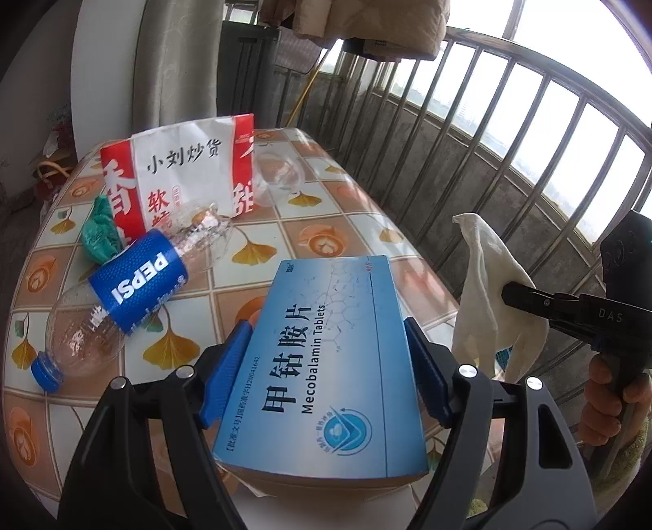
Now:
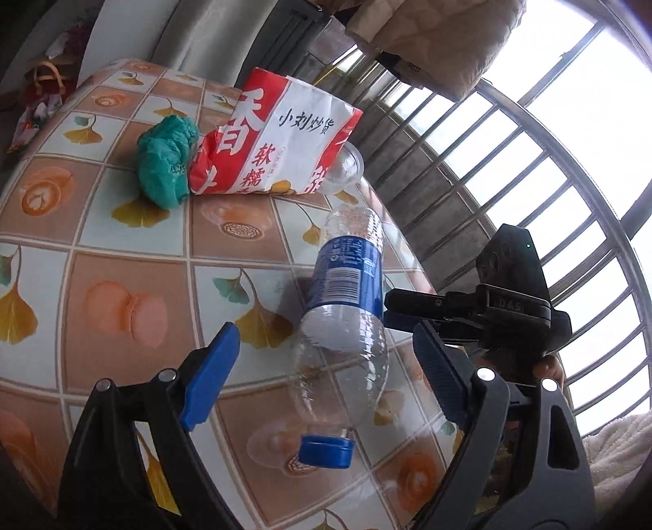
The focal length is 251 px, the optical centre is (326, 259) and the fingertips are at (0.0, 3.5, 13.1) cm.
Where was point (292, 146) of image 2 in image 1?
[185, 180]
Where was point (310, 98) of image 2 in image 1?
[166, 137]
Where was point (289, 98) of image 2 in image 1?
[143, 150]
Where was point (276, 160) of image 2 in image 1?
[177, 199]
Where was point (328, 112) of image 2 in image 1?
[203, 136]
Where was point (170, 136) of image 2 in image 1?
[102, 211]
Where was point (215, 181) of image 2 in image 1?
[128, 236]
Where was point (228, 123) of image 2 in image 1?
[108, 193]
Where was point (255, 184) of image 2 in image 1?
[169, 226]
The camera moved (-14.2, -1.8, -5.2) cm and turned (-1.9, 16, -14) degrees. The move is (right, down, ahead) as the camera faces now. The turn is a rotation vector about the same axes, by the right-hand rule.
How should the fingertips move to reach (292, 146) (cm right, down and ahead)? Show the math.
Match in image 1: (185, 180)
Lens distortion: too large to triangulate
Depth by eye ~ 22.2 cm
Right of the camera ~ -3.3 cm
Down from the camera ~ -10.9 cm
From the fingertips = (right, down, depth) - fingertips = (-3.3, -10.9, 22.2) - (0.0, 3.5, 13.1) = (-3.3, -14.4, 9.1) cm
Would the fingertips close on that exact spot? no
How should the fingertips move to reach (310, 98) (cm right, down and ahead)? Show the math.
Match in image 1: (166, 137)
Lens distortion: too large to triangulate
Depth by eye ~ 17.8 cm
Right of the camera ~ -1.4 cm
Down from the camera ~ -13.5 cm
From the fingertips = (right, down, depth) - fingertips = (-1.4, -13.5, 17.8) - (0.0, 3.5, 13.1) = (-1.4, -17.0, 4.7) cm
Would the fingertips close on that exact spot? no
